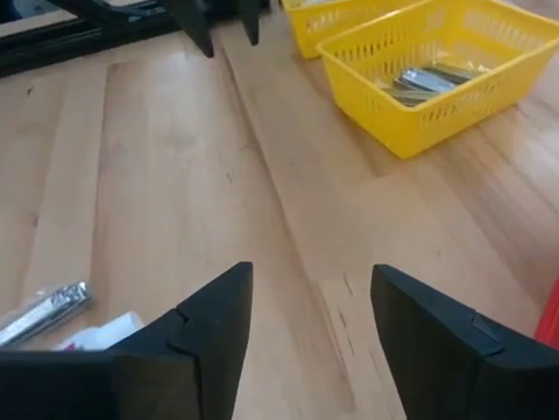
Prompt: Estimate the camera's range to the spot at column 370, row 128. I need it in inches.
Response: About 11.7 inches.

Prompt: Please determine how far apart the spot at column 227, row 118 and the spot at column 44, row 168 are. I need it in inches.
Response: About 6.6 inches, straight-line.

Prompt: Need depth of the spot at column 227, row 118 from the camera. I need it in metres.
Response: Looks like 0.347 metres.

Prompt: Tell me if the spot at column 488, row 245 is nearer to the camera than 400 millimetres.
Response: yep

